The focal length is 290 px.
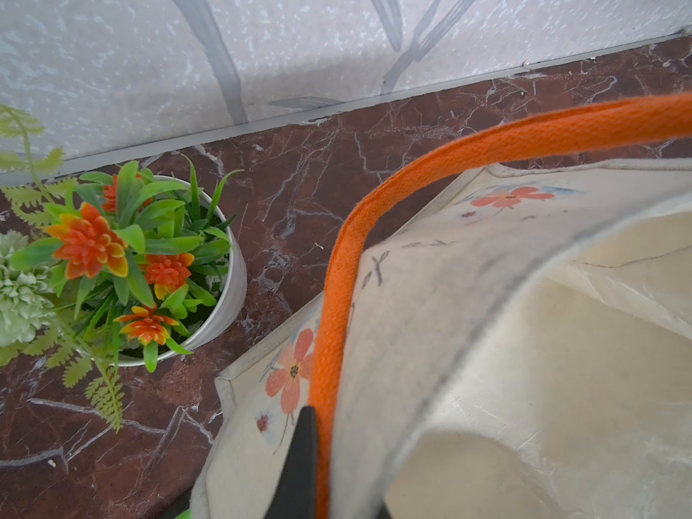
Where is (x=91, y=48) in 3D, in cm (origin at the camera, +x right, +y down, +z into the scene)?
(-23.5, -18.2, 25.2)

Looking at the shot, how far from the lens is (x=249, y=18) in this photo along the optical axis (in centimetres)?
27.4

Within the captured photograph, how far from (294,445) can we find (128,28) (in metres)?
0.347

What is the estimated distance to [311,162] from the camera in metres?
0.357

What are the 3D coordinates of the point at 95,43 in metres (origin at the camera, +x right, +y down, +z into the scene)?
(-0.228, -0.185, 0.249)

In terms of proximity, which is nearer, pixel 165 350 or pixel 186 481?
pixel 165 350

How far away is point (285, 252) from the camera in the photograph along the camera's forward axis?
0.326 metres

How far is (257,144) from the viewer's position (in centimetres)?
35.6

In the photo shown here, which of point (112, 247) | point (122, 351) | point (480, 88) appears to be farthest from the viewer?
point (480, 88)

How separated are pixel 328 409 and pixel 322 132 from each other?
34.5 centimetres

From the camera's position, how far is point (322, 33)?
0.309 m

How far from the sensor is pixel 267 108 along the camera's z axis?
373 mm

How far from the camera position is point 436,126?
0.383 metres

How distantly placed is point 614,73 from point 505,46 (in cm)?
16.5

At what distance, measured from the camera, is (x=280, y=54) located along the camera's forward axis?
1.034 ft

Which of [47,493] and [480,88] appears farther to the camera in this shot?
[480,88]

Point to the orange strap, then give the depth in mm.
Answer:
(332,269), 101 mm

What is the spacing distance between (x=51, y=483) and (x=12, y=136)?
299 mm
